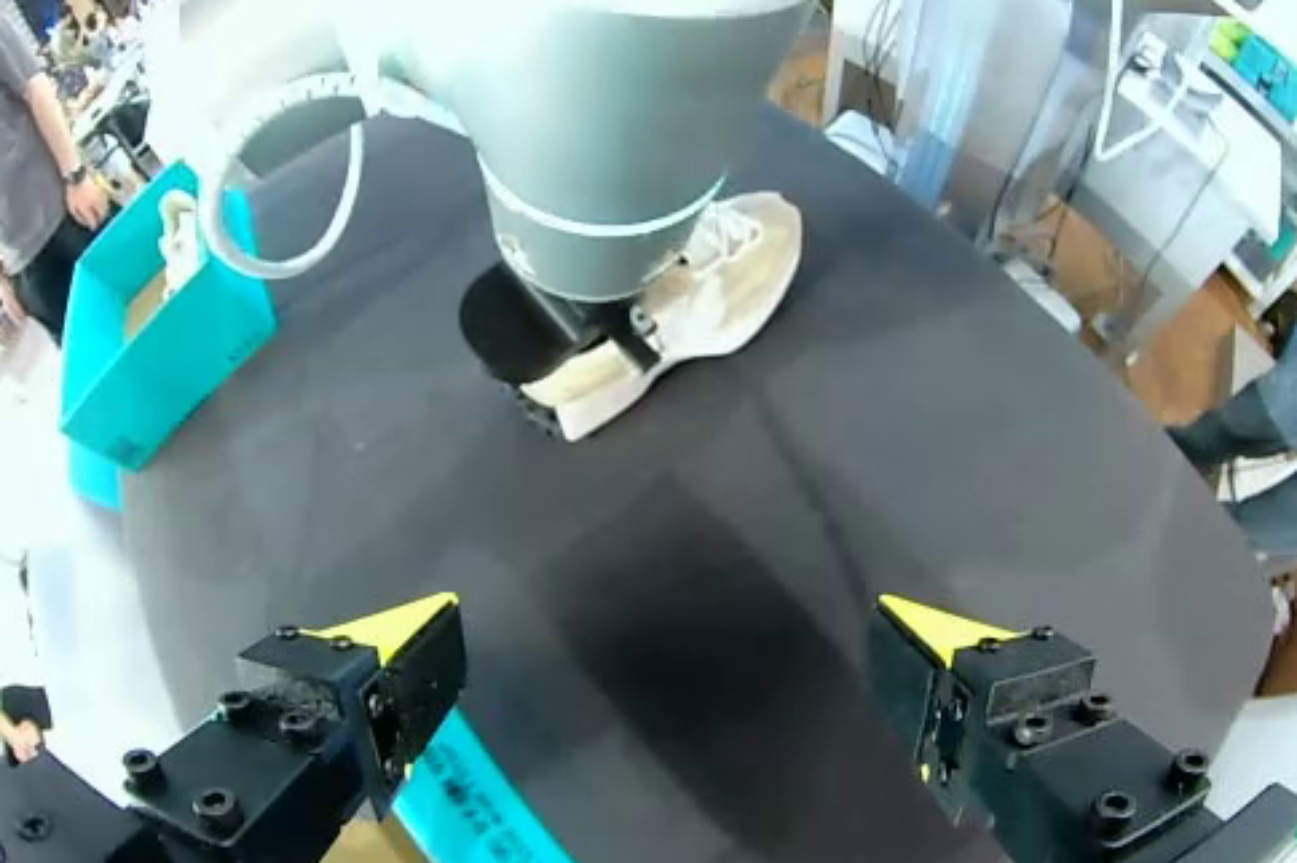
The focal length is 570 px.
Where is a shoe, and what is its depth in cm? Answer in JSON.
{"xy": [716, 296], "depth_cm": 43.6}
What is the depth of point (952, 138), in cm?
73.0
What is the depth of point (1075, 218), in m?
1.503
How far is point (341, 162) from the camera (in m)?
0.676
